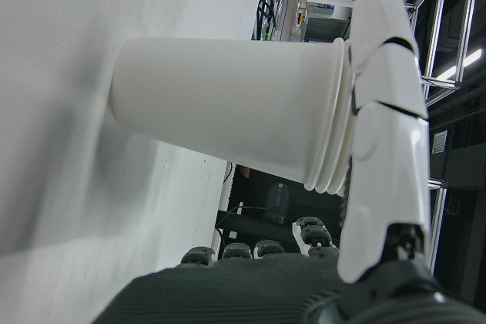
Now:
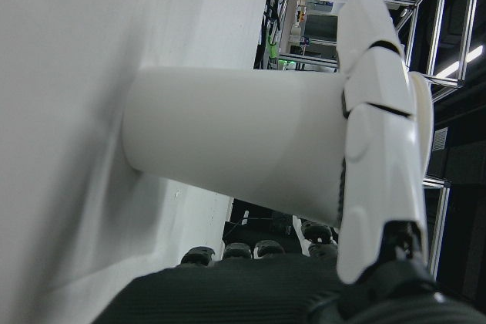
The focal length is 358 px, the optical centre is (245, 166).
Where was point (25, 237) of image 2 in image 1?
[19, 171]
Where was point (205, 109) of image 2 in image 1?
[185, 72]
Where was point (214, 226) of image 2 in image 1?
[206, 210]
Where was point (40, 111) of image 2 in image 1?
[34, 59]
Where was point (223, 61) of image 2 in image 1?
hidden
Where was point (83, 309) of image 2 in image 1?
[72, 255]
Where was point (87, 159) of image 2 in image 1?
[77, 113]
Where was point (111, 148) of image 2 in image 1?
[100, 108]
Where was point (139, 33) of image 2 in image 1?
[127, 5]
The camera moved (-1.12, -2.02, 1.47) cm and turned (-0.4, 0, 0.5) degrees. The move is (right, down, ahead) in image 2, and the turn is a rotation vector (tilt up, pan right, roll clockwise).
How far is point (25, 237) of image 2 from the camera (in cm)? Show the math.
Same point in image 1: (19, 171)
Lens distortion: small
Without the rotation = (19, 171) rotated by (0.4, 0, -0.5) degrees = (19, 170)
Disparity in y = 170 − 237 = -67 px
Pixels from centre = 170 − 166 = 4 px
Depth = (focal length × move down − pixels from centre × move ahead) ÷ disparity = (358 × (-2.02) − 4 × 1.47) ÷ (-67) = (-723.16 − 5.88) ÷ (-67) = -729.04 ÷ (-67) = 10.9 cm
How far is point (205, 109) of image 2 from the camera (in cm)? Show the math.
Same point in image 1: (185, 72)
Lens distortion: small
Without the rotation = (185, 72) rotated by (0.4, 0, -0.5) degrees = (184, 70)
Disparity in y = 70 − 109 = -39 px
Pixels from centre = 70 − 166 = -96 px
Depth = (focal length × move down − pixels from centre × move ahead) ÷ disparity = (358 × (-2.02) − (-96) × 1.47) ÷ (-39) = (-723.16 − (-141.12)) ÷ (-39) = -582.04 ÷ (-39) = 14.9 cm
